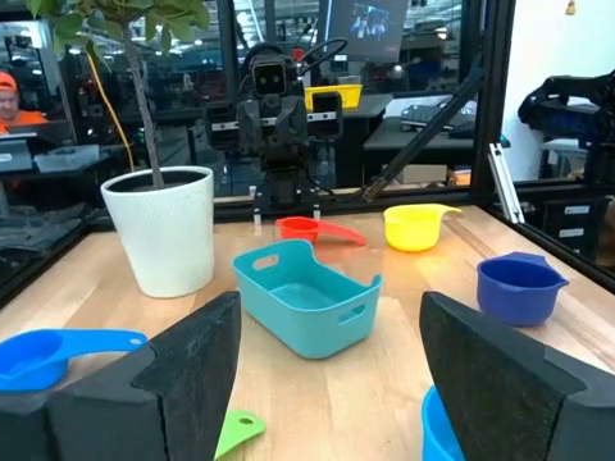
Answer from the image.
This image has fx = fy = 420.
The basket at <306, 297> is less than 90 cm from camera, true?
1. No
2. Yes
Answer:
2. Yes
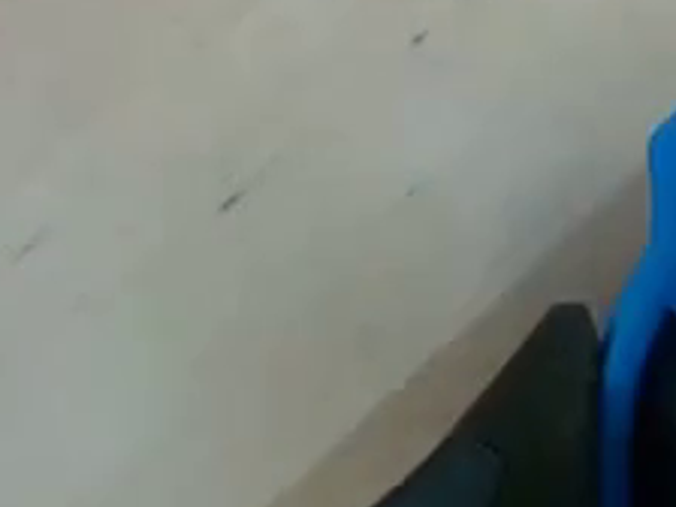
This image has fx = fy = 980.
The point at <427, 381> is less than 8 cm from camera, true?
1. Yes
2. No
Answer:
2. No
